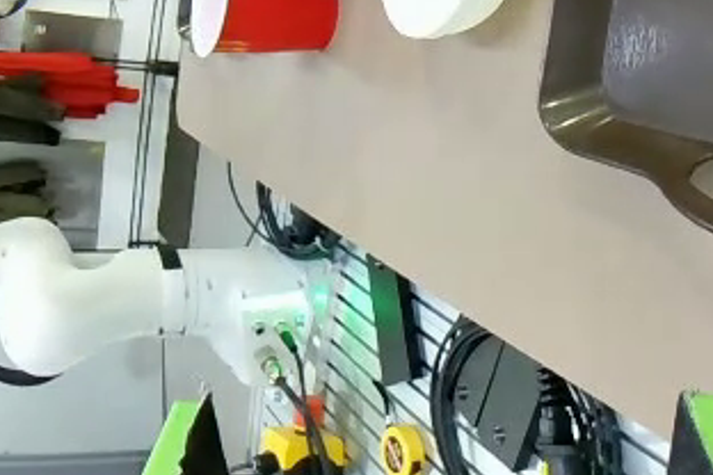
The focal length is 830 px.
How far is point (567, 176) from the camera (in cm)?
44.3
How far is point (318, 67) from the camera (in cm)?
73.9
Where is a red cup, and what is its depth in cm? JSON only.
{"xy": [254, 3], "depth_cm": 65.0}
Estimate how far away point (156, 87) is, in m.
4.205
